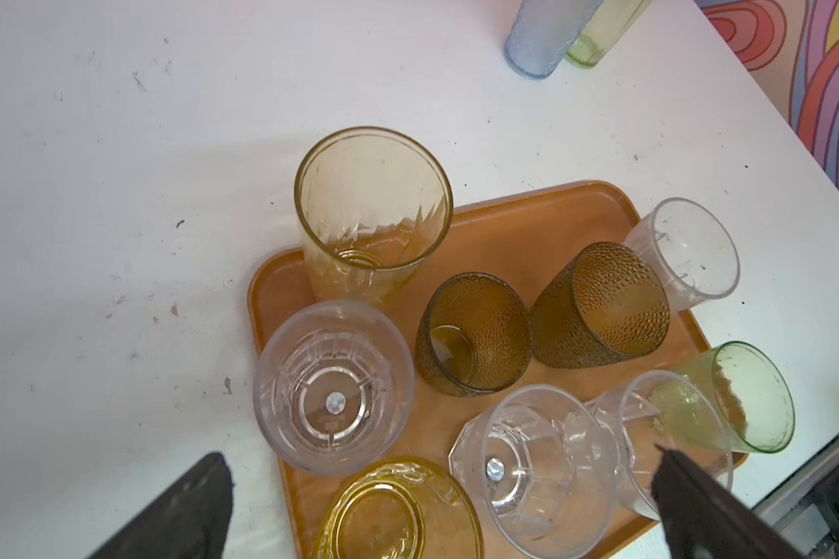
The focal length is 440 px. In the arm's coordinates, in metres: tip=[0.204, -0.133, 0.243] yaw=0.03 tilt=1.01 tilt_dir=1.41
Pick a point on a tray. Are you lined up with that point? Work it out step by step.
Tray: at (514, 237)
Going straight down, the gripper lands at: (338, 494)
Offset right in the image ≈ 0.143 m
Offset up in the image ≈ 0.198 m
Image right, in the arm's axes = (cos(yaw), sin(yaw)) = (cos(0.03), sin(0.03)) = (1.000, 0.030)
Image up, in the arm's axes = (-sin(yaw), cos(yaw)) = (-0.030, 1.000)
Move = offset right × image right + offset up × image up = 0.143 × (1.000, 0.030) + 0.198 × (-0.030, 1.000) = (0.137, 0.202) m
Target = tip + move = (0.204, -0.133) + (0.137, 0.202) = (0.341, 0.069) m
Length of the move = √(0.137² + 0.202²) = 0.244 m
Lined up (within 0.02 m)? 0.244 ≥ 0.02, so no
